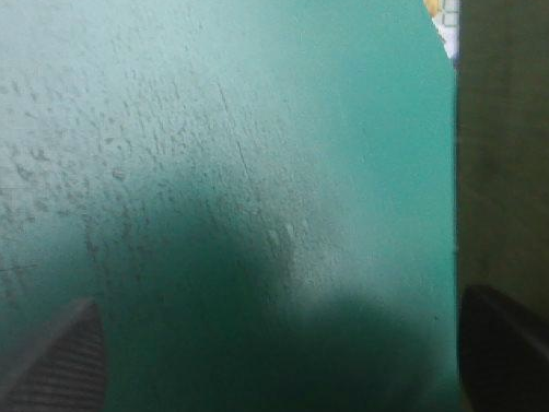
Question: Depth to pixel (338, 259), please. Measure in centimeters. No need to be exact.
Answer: 49cm

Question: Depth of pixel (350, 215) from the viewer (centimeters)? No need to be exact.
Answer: 53cm

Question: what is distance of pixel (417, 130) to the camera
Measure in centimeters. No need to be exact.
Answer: 69cm

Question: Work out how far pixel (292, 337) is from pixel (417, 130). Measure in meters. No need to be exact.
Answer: 0.37m

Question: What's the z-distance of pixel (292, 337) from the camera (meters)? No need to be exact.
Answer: 0.42m

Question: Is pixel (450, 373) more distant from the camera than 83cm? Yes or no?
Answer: no

